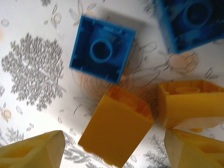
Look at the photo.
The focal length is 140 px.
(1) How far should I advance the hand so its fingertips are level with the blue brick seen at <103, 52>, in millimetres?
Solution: Projected onto the approach axis, the distance from the fingertips to the blue brick seen at <103, 52> comes to 15 mm.
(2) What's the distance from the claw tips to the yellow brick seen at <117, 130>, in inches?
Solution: The yellow brick seen at <117, 130> is located 0.7 in from the end effector's fingertips.
